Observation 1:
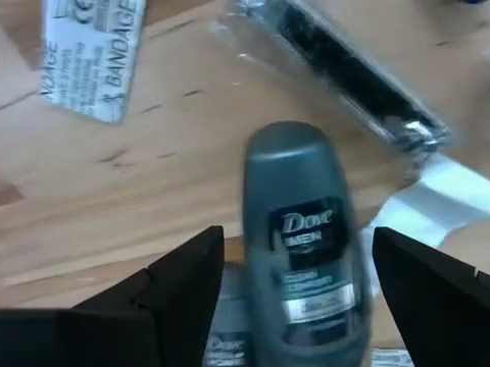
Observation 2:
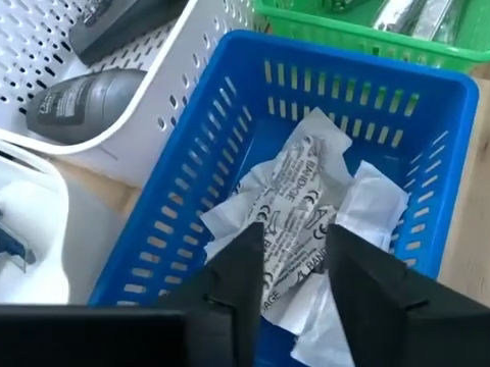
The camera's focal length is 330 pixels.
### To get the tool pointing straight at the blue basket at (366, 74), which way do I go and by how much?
right 3.3 cm and up 5.2 cm

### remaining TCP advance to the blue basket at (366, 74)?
5.6 cm

